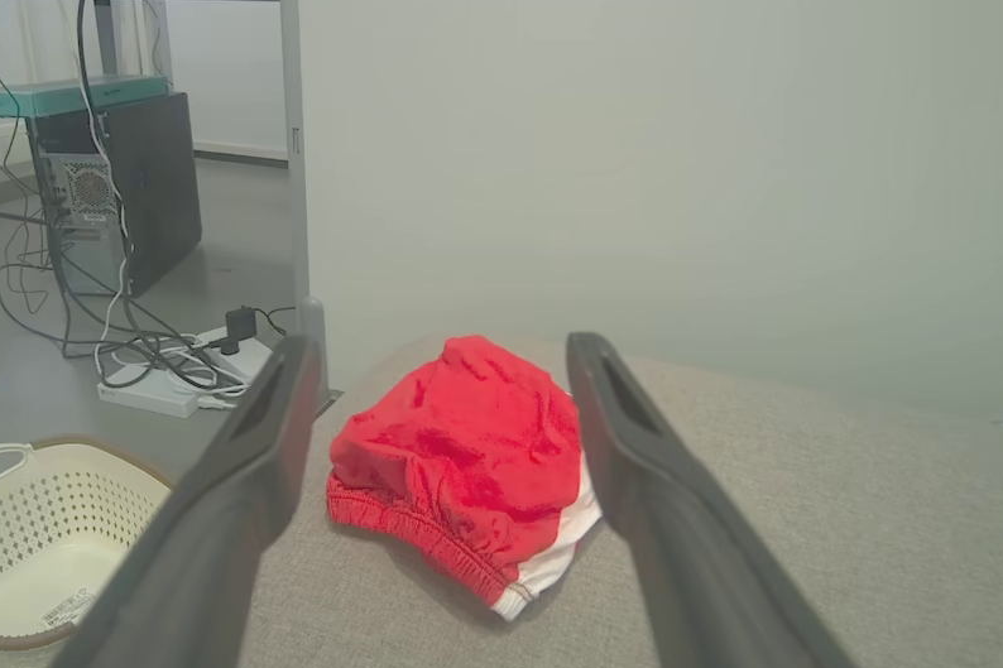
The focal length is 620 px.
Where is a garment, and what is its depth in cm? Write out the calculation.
Position in the image: (466, 457)
Edge pixels: (370, 405), (588, 532)
Size in the image = sqrt((588 - 370)**2 + (532 - 405)**2) = 252 px
Actual size ~ 15.2 cm
Depth = focal length * actual size / size in the image = 620 * 15.2 / 252 = 37.4 cm
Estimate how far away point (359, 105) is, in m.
0.852
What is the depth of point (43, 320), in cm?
147.3
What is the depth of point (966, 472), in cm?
41.7
